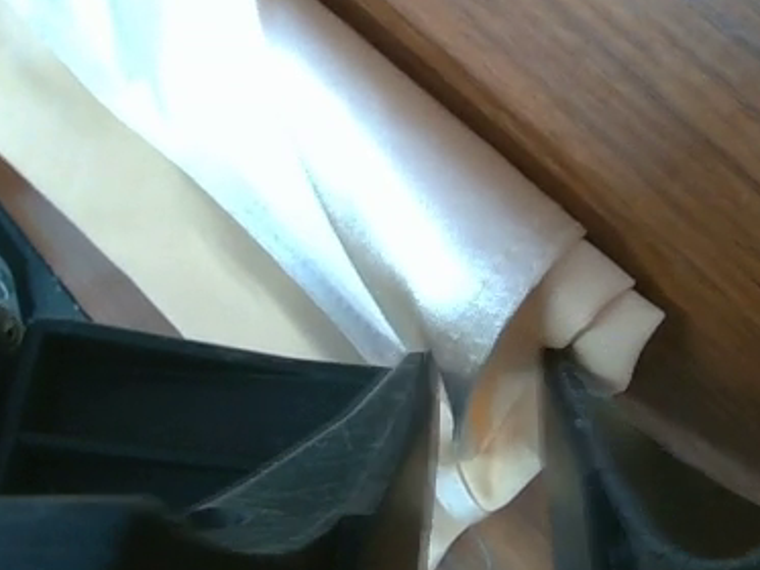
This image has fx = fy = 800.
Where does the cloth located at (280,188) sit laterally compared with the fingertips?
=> Something like 45 mm left.
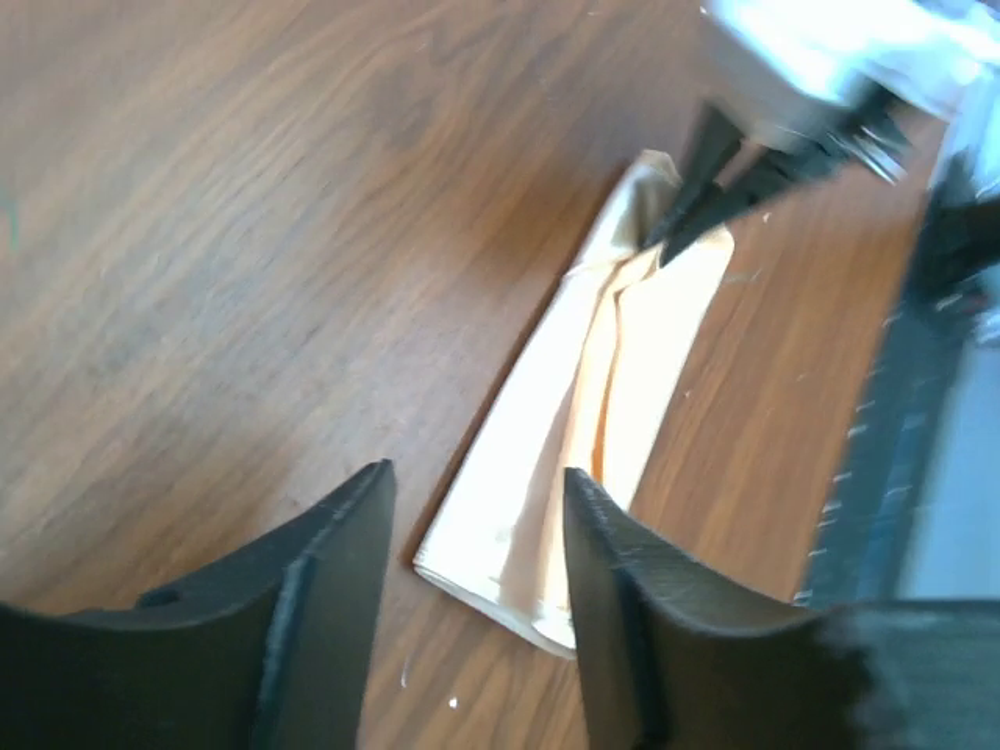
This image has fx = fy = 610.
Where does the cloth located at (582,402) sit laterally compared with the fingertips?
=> Something like 44 mm right.
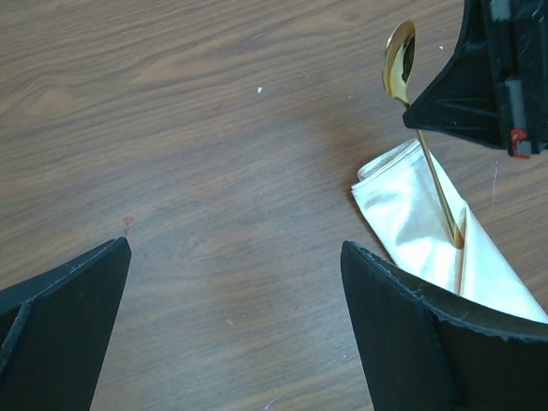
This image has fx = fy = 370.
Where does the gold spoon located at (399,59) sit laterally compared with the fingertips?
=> Something like 108 mm right.
